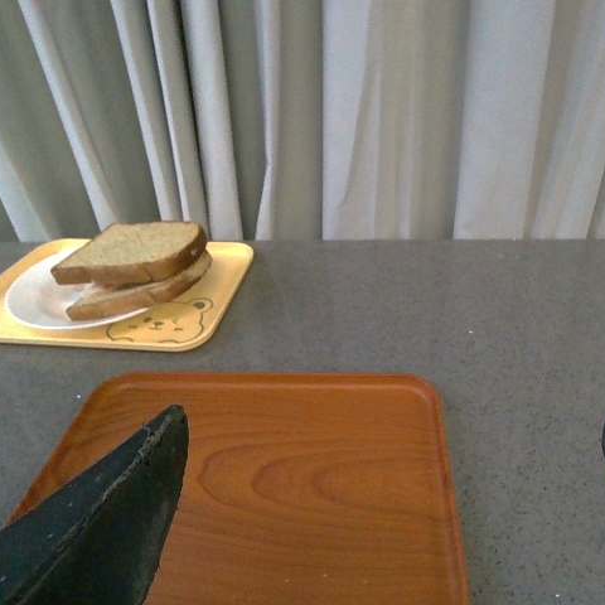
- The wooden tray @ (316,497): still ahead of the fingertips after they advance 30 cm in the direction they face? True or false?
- False.
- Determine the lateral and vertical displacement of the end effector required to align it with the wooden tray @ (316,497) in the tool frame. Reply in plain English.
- To center the wooden tray @ (316,497) on the tool axis, the gripper moves 3.5 cm left and 22.7 cm down.
